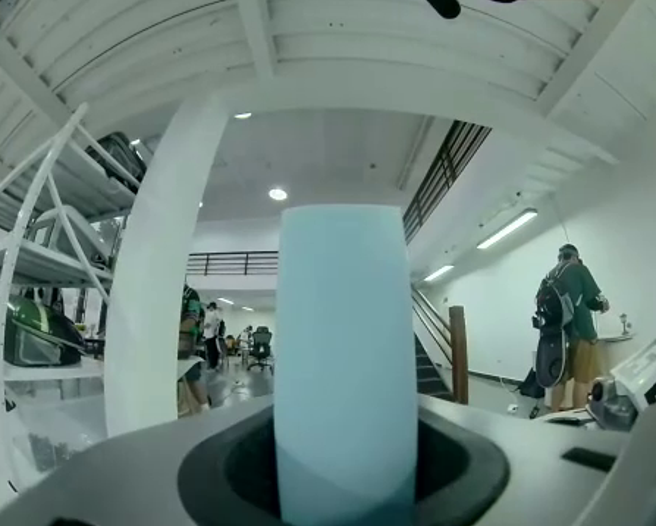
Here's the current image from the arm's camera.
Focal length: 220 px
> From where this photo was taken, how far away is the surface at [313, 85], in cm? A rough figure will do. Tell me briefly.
Around 121 centimetres.
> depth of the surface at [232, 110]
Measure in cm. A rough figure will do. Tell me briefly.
Roughly 134 centimetres.
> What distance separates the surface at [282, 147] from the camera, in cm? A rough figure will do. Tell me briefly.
I'd say 560 centimetres.
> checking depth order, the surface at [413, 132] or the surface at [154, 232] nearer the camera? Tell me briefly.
Closer: the surface at [154, 232]
